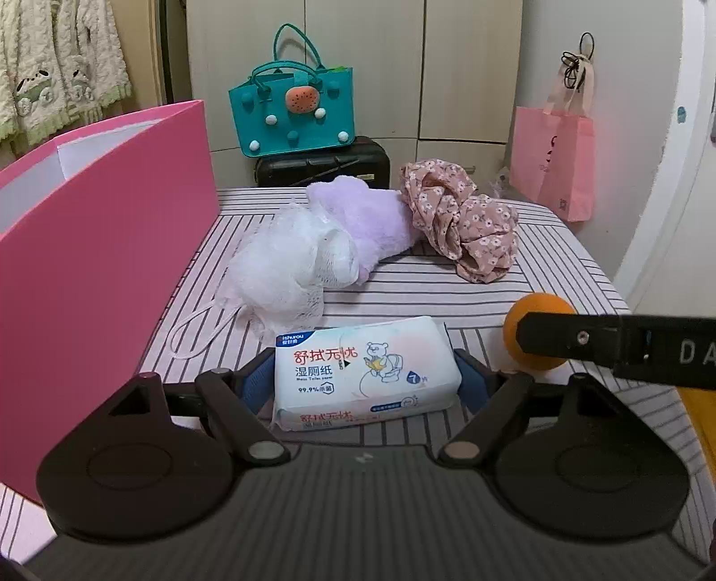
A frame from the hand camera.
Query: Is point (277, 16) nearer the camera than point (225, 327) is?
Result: No.
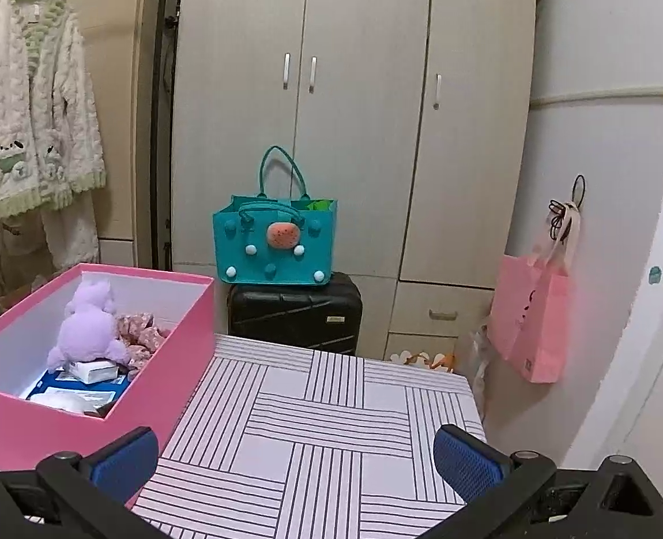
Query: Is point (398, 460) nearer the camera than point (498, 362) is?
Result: Yes.
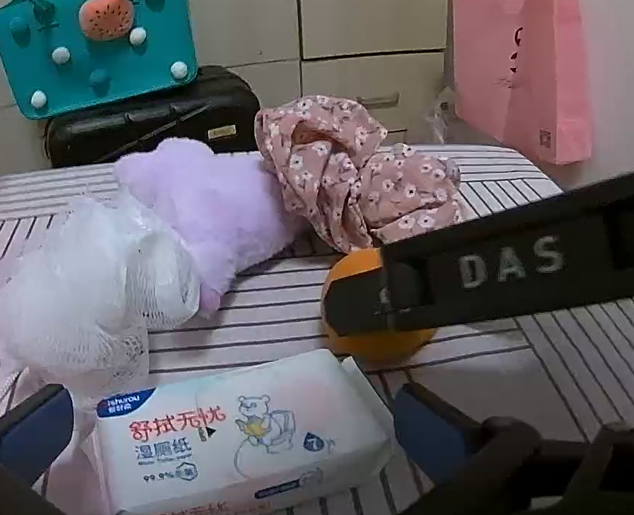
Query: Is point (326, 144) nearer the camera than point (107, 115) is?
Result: Yes.
